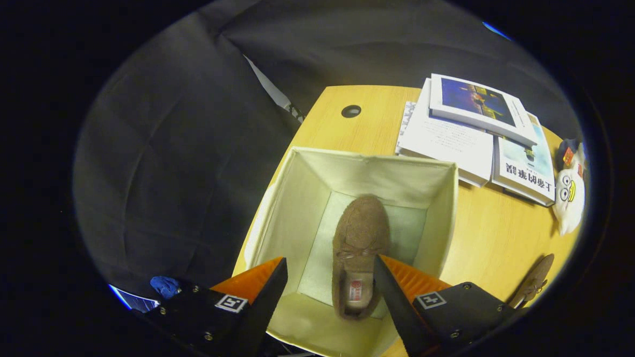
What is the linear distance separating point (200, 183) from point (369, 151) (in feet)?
2.182

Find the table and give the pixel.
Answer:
(487, 243)

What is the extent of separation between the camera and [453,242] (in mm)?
221

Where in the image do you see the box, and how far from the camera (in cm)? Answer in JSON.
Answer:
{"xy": [299, 178], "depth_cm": 24.6}

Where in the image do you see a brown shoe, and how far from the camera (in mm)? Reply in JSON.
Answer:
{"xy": [358, 243], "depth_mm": 234}

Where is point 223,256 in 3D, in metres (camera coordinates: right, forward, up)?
(-0.507, 0.748, -0.450)

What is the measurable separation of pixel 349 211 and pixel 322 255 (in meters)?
0.123

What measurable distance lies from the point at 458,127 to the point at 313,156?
0.271m

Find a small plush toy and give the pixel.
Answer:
[569,191]

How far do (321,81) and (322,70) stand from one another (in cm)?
6.8

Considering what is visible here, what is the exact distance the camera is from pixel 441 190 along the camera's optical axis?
0.567ft

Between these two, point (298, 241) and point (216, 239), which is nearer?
point (298, 241)

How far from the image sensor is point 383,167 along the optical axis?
0.609 ft

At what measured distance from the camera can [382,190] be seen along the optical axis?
0.840 ft

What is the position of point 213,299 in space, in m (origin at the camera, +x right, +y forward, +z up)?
(-0.057, 0.058, -0.070)

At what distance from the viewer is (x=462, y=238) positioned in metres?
0.215

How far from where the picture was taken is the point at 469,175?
206 millimetres

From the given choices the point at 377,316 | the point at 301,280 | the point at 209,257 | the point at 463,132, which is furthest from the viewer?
the point at 209,257

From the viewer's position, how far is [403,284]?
0.082 metres

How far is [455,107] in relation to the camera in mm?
224

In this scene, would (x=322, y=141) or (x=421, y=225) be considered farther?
(x=322, y=141)
